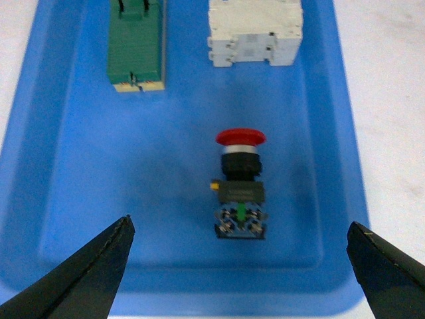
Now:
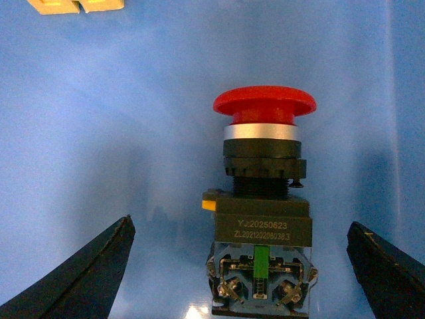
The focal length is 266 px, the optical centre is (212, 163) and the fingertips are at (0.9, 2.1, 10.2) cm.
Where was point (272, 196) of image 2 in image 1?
[246, 180]
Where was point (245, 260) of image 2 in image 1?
[233, 211]
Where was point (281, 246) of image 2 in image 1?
[250, 203]
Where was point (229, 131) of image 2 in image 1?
[224, 150]
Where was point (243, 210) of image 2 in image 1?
[231, 186]
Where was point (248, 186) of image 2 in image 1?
[233, 175]
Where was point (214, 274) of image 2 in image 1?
[218, 218]
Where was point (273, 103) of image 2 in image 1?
[245, 135]
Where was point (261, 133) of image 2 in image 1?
[240, 150]
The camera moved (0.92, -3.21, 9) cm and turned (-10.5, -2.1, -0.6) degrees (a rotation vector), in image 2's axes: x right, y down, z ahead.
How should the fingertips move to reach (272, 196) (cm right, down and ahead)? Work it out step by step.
In image 1: (246, 180)
Lens distortion: small
Without the rotation = (246, 180) rotated by (10.5, 2.1, 0.6) degrees = (256, 131)
Disparity in y = 131 − 196 = -65 px
Pixels from centre = 131 − 163 = -32 px
Depth = (focal length × move down − pixels from centre × move ahead) ÷ disparity = (266 × (-3.21) − (-32) × 9) ÷ (-65) = (-853.86 − (-288)) ÷ (-65) = -565.86 ÷ (-65) = 8.7 cm
Right of the camera = (x − centre x) × depth ÷ focal length = (272 − 212) × 8.7 ÷ 266 = 2.0 cm
Down from the camera = (y − centre y) × depth ÷ focal length = (196 − 163) × 8.7 ÷ 266 = 1.1 cm
Offset = (right, down, depth) − fingertips = (2.0, 1.1, 8.7) − (0.9, 2.1, 10.2) = (1.1, -1.0, -1.5) cm
Is that point where the fingertips would close? maybe
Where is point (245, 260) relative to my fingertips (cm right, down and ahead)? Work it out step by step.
In image 1: (233, 211)
Lens distortion: small
Without the rotation = (233, 211) rotated by (10.5, 2.1, 0.6) degrees = (242, 162)
Disparity in y = 162 − 260 = -98 px
Pixels from centre = 162 − 163 = -1 px
Depth = (focal length × move down − pixels from centre × move ahead) ÷ disparity = (266 × (-3.21) − (-1) × 9) ÷ (-98) = (-853.86 − (-9)) ÷ (-98) = -844.86 ÷ (-98) = 8.6 cm
Right of the camera = (x − centre x) × depth ÷ focal length = (245 − 212) × 8.6 ÷ 266 = 1.1 cm
Down from the camera = (y − centre y) × depth ÷ focal length = (260 − 163) × 8.6 ÷ 266 = 3.1 cm
Offset = (right, down, depth) − fingertips = (1.1, 3.1, 8.6) − (0.9, 2.1, 10.2) = (0.2, 1.0, -1.6) cm
Is that point where the fingertips would close? yes
